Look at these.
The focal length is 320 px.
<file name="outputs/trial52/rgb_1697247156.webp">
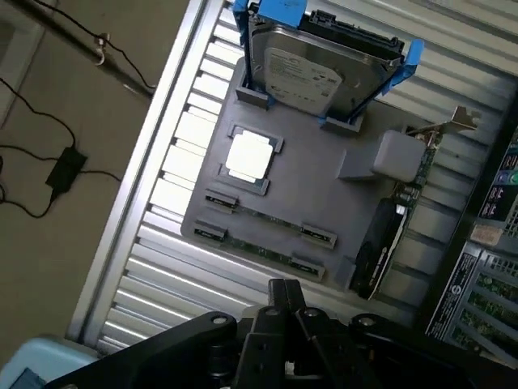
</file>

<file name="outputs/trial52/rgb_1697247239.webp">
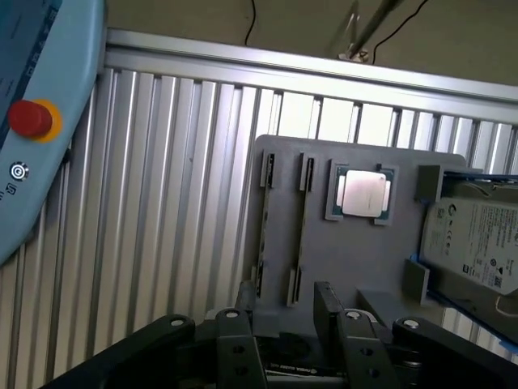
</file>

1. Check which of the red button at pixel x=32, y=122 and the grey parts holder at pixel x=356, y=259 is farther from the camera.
The grey parts holder.
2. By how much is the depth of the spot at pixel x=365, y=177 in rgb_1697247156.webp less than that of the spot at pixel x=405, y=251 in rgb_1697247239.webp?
6.1 cm.
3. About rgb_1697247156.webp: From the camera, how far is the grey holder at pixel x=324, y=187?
34.5 cm.
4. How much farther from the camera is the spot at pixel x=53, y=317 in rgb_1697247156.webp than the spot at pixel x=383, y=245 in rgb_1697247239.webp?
91.6 cm.
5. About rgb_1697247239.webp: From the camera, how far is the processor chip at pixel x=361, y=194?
30.0 cm.
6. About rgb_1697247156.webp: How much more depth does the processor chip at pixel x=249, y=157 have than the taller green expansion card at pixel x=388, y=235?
5.9 cm.
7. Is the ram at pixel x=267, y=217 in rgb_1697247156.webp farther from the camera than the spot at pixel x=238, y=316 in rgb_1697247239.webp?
Yes.
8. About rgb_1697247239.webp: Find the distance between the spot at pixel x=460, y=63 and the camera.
111.8 cm.
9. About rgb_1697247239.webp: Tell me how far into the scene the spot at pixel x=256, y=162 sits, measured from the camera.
31.7 cm.
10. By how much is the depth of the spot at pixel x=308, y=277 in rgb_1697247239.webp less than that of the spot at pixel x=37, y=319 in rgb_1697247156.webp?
91.6 cm.
